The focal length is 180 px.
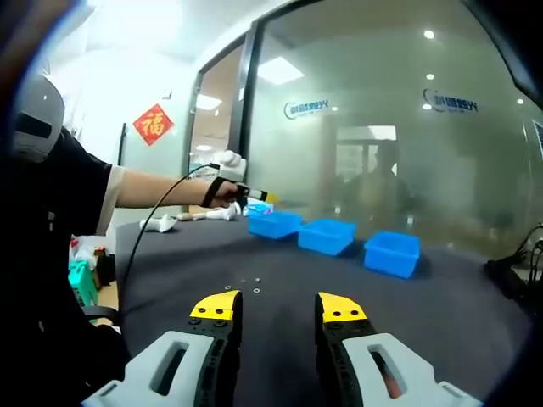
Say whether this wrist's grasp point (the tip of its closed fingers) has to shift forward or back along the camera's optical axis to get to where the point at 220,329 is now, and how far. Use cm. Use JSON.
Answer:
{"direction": "back", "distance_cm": 6.4}

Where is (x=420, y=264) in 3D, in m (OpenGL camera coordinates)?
(0.341, -0.133, -0.321)

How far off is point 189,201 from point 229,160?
14.1cm

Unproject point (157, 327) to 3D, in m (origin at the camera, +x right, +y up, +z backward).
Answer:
(-0.139, -0.135, -0.135)

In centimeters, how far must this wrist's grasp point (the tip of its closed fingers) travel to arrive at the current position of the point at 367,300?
17.2

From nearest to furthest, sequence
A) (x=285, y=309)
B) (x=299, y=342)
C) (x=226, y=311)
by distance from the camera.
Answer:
1. (x=226, y=311)
2. (x=299, y=342)
3. (x=285, y=309)

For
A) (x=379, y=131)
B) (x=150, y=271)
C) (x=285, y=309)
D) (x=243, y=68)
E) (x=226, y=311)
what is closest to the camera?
(x=226, y=311)

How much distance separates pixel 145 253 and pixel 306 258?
376mm

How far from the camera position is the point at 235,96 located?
974 millimetres

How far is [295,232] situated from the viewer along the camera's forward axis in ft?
1.98

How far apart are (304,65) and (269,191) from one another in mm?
703

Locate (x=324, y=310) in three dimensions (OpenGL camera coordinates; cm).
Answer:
(2.4, -5.4, -8.3)

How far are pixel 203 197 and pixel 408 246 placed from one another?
1.772 ft

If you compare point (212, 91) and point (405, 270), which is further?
point (212, 91)

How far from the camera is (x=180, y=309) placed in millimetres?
179

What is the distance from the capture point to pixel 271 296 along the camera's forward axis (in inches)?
9.46

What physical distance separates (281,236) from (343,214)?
28.6cm

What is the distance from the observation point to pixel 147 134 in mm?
1285

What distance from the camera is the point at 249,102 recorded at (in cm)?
95.7

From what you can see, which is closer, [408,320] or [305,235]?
[408,320]

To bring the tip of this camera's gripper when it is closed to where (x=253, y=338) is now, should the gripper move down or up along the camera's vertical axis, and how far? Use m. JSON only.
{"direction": "down", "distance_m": 0.083}

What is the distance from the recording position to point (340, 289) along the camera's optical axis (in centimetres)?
25.8

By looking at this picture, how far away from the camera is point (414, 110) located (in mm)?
430

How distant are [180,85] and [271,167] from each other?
63.15 inches

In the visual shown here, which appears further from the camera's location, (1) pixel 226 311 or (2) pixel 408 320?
(2) pixel 408 320

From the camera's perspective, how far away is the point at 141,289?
195 millimetres

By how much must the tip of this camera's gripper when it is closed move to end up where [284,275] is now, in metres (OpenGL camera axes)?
(-0.002, -0.064, -0.182)
